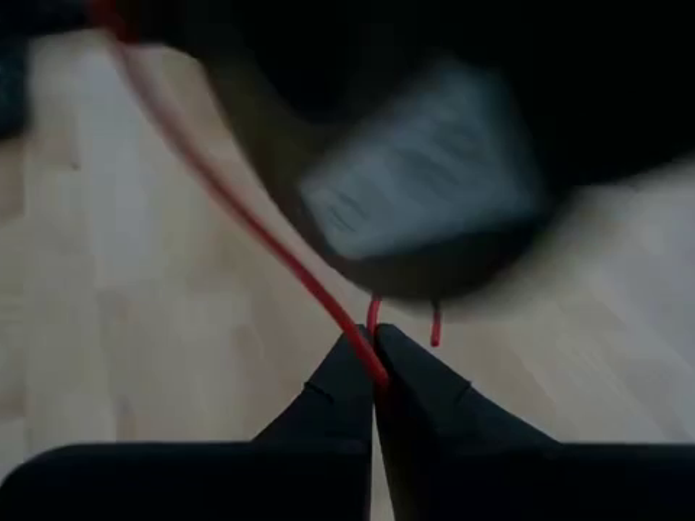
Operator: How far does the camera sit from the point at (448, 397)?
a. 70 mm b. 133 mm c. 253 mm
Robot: a
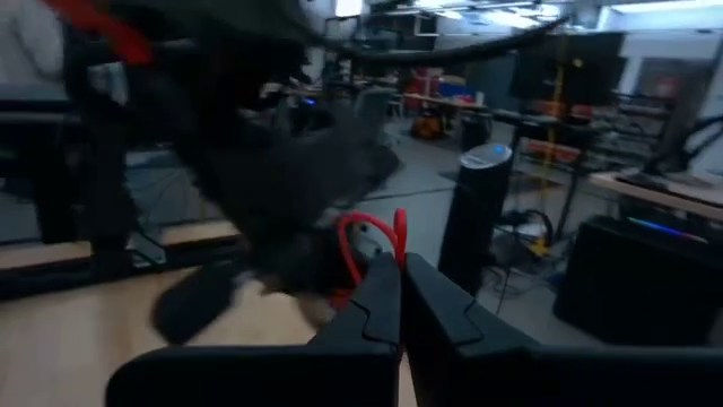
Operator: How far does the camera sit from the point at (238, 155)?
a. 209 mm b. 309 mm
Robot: a
